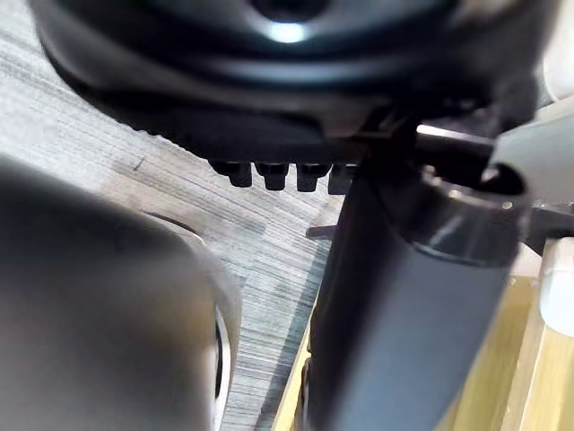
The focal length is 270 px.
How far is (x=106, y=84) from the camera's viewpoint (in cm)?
4.7

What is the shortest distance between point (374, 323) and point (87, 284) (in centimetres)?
9.0

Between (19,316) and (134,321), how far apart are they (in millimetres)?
27

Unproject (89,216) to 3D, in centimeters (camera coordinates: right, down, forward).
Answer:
(-5.5, -0.3, 7.2)

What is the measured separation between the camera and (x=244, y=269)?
0.558 meters

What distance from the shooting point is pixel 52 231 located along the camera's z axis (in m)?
0.063

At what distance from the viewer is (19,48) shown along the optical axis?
0.396 metres

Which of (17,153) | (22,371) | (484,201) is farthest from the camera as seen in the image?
(17,153)

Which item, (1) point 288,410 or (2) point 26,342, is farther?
(1) point 288,410

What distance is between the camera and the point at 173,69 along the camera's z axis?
0.042 m

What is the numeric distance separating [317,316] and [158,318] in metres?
0.047

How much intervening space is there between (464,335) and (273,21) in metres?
0.054

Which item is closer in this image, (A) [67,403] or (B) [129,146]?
(A) [67,403]

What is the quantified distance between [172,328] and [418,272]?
0.239 feet

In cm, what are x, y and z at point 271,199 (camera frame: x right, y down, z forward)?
(-5.7, -6.3, 58.1)

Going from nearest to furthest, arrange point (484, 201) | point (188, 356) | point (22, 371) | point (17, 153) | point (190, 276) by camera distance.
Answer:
point (484, 201) → point (22, 371) → point (188, 356) → point (190, 276) → point (17, 153)

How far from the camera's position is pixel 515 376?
229mm

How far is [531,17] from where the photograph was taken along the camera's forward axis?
0.037 meters

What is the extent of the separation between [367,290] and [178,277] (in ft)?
0.242

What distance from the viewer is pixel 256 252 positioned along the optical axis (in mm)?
569

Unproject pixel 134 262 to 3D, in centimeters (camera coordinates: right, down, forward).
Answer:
(-4.7, 1.0, 7.8)

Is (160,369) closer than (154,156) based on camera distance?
Yes

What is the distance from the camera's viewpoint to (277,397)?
597mm
